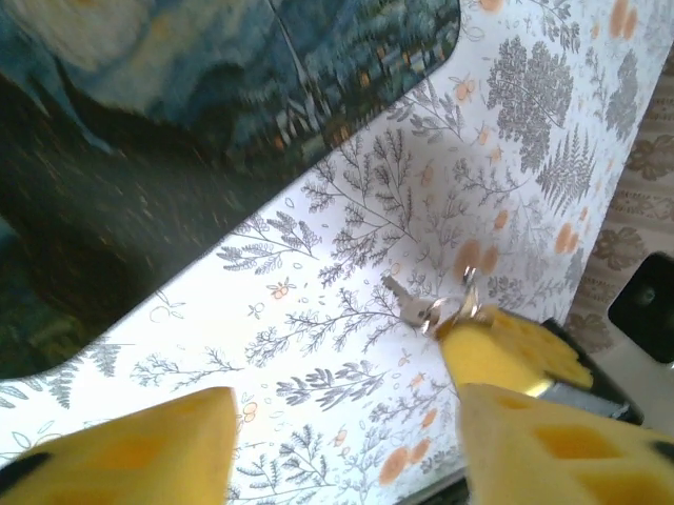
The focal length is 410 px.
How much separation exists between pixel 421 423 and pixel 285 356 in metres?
0.212

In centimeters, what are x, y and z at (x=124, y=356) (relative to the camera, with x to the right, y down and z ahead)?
(-9.4, 4.5, 17.7)

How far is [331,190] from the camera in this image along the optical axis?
8.97 inches

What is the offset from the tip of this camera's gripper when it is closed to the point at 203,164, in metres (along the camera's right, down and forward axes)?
(-0.035, -0.056, 0.005)

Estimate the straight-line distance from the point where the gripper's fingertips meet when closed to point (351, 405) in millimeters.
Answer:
224

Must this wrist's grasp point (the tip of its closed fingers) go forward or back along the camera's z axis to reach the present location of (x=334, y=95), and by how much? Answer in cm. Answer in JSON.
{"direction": "forward", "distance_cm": 2.4}

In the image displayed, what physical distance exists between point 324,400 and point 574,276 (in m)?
0.451

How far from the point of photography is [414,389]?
1.186 ft

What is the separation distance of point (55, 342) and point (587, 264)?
71.7 cm

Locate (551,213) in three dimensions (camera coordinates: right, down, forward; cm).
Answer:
(23.2, -4.4, 44.9)

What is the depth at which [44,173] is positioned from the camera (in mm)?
78

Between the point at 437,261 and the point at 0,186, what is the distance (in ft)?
0.933

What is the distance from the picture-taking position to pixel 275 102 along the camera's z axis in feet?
0.349

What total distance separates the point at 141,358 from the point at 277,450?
0.124m

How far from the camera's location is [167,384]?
0.196 meters

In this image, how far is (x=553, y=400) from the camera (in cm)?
14.8

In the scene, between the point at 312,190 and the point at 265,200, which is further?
the point at 312,190

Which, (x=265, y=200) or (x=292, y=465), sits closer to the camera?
(x=265, y=200)

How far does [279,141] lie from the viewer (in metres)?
0.111

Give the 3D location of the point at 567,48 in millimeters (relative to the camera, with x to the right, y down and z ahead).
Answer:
(201, -181, 360)

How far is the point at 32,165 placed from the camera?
0.077m

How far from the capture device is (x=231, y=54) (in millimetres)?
95

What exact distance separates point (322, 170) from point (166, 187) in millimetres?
132

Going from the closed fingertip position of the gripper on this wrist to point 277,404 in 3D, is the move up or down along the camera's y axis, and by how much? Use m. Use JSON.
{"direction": "down", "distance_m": 0.059}

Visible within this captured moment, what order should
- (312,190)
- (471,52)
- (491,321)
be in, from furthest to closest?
(471,52) → (312,190) → (491,321)

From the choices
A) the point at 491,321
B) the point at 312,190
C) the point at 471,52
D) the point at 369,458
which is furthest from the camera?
the point at 369,458

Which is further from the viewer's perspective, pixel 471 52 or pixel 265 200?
pixel 471 52
